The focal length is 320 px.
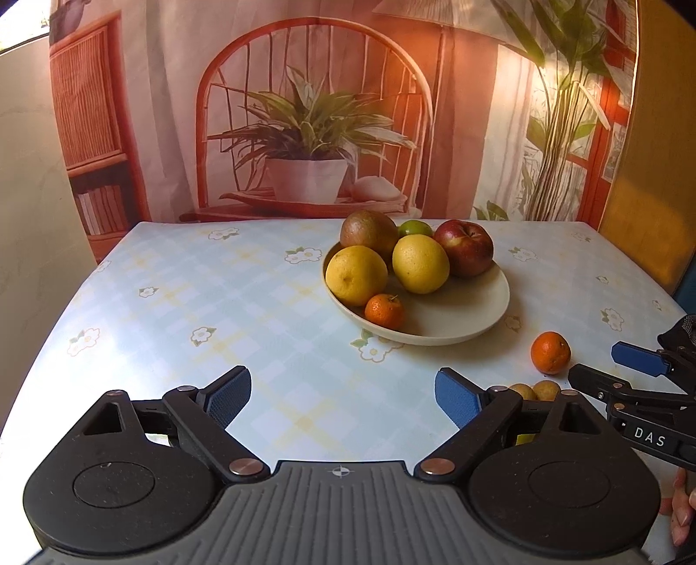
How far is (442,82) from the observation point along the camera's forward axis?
422mm

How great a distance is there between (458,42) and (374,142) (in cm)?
22.5

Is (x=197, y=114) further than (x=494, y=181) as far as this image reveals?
No

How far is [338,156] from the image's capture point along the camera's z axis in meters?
0.493

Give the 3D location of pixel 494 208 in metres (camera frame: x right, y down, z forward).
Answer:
(0.299, -0.159, 0.580)

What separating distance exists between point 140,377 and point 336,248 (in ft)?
0.741

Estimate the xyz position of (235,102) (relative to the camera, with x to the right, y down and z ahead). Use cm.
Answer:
(-16.3, -28.7, 42.5)

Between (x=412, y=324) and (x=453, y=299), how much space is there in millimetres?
58

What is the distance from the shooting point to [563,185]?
0.537 metres

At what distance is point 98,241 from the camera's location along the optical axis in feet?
1.769

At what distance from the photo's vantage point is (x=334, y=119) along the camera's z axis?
45.5 cm

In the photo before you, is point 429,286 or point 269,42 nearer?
point 429,286

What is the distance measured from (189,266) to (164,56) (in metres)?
0.348

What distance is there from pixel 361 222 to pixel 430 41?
13.42 inches

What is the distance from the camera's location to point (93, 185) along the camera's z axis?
1.524ft

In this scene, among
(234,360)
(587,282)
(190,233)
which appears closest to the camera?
(234,360)

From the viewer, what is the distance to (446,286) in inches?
12.68

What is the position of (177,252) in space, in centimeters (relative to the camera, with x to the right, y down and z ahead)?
(-20.9, -4.7, 37.9)

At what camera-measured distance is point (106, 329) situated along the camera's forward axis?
263mm

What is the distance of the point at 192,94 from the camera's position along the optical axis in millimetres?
403

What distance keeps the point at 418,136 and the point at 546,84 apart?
0.918ft

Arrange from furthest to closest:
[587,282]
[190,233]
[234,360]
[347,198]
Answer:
[347,198] > [190,233] > [587,282] > [234,360]
